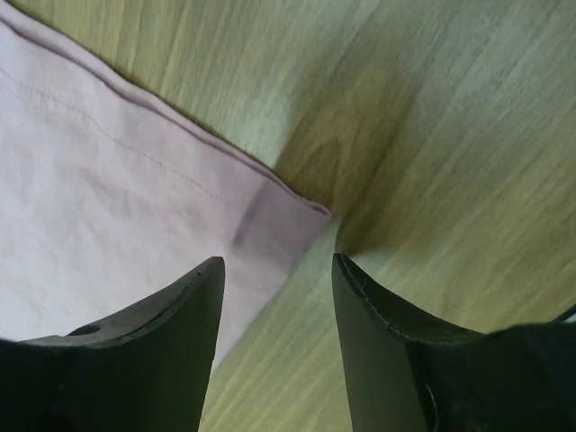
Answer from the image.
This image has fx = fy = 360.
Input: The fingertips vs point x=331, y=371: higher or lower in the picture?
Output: higher
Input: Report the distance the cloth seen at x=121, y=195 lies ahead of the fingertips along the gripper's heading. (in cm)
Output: 3.3 centimetres
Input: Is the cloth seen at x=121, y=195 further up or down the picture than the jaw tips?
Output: up
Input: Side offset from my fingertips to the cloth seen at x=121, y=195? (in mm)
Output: left: 73 millimetres
